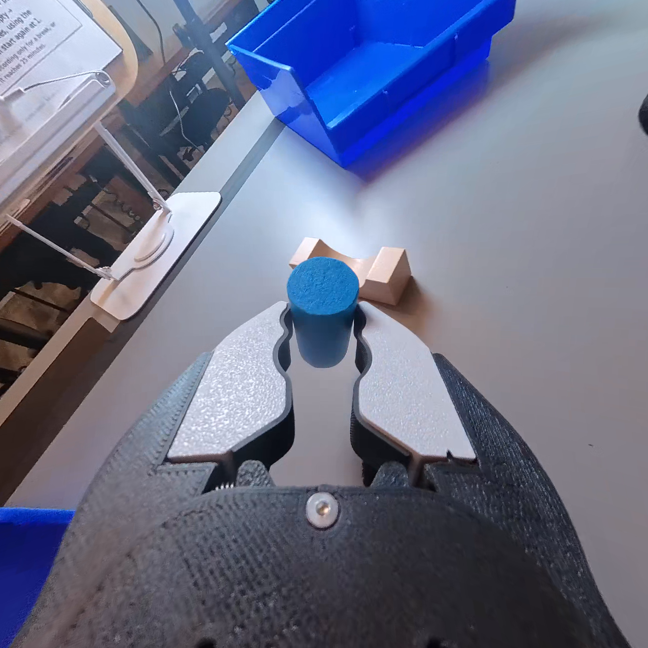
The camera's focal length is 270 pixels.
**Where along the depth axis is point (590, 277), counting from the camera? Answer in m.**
0.156 m.

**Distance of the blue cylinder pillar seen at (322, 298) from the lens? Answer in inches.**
4.1 in.

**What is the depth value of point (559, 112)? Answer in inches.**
8.6 in.

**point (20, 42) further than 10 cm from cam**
Yes.

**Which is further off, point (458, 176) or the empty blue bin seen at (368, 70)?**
The empty blue bin seen at (368, 70).

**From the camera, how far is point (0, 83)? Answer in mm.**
250 mm.

